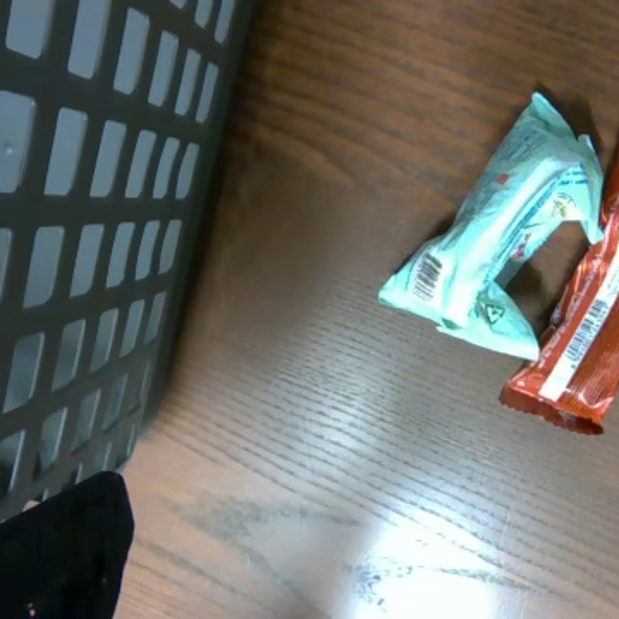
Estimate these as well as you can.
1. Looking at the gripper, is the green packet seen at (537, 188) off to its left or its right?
right
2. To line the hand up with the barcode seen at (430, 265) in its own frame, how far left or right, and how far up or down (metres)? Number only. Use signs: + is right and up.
[0.018, -0.024]
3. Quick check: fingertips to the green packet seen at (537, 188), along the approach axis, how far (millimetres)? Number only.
167
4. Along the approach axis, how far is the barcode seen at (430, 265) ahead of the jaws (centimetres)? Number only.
17.2
